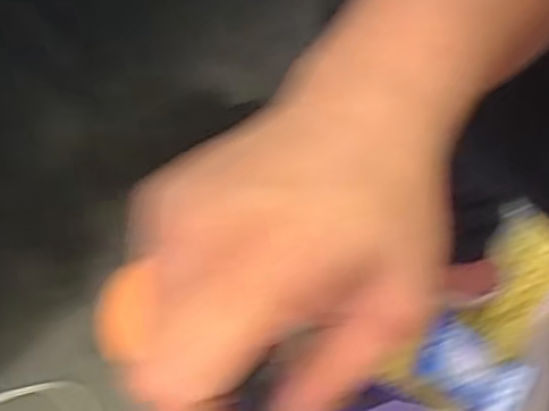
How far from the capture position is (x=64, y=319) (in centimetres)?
81.1

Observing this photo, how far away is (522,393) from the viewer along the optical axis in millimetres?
709

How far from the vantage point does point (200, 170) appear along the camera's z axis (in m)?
0.20

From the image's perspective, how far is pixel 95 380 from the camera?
2.528ft

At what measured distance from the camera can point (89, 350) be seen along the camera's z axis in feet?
2.58

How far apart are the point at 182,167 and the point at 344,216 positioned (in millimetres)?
53

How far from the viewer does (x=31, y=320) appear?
0.79 m

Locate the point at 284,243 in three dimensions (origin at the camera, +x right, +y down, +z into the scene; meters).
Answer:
(0.003, 0.010, 0.173)

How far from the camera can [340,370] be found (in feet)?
0.66

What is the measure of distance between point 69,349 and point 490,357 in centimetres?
47.9

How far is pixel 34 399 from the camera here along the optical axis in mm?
768

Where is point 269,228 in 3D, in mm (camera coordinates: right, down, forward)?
(-1, 6, 175)

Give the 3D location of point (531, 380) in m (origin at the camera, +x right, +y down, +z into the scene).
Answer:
(0.278, 0.189, 0.715)

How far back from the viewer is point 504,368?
28.80 inches
